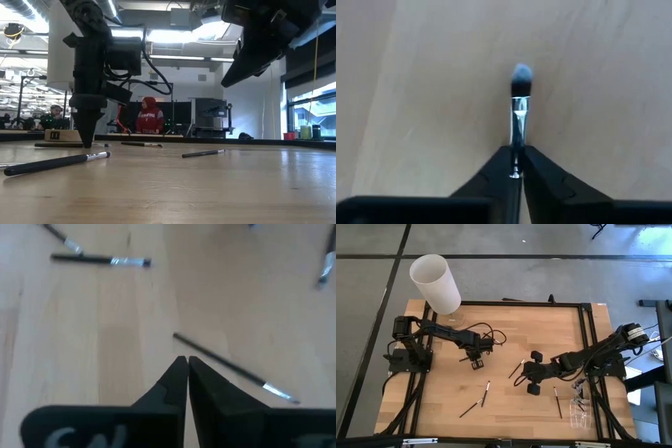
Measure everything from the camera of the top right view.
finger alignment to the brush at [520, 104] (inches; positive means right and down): [+0.0, -1.2]
